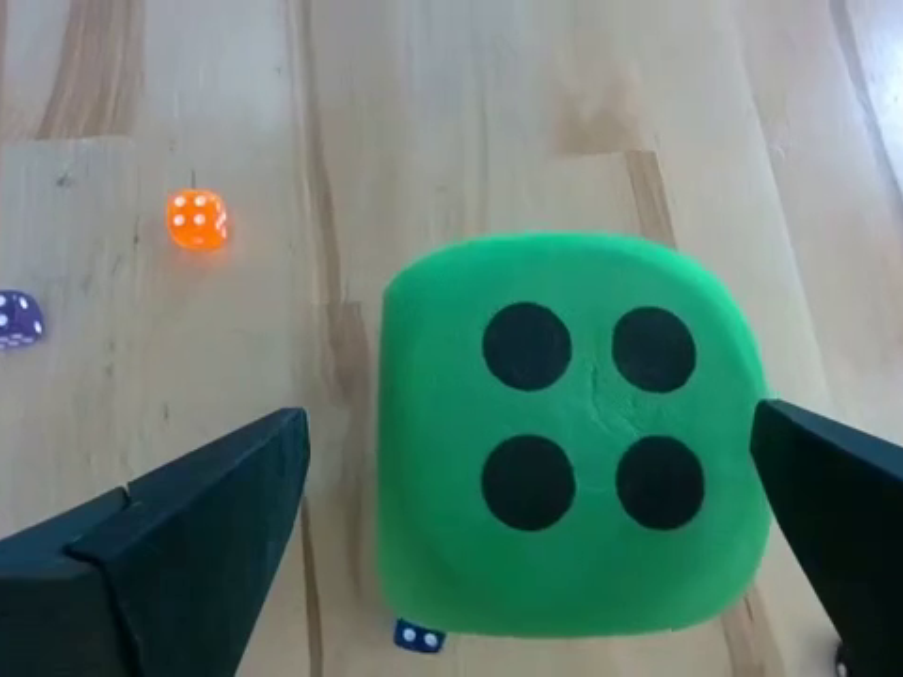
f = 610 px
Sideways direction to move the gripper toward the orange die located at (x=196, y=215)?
left
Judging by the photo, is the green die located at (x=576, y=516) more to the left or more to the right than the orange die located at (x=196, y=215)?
right
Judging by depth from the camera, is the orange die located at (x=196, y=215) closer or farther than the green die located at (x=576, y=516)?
farther
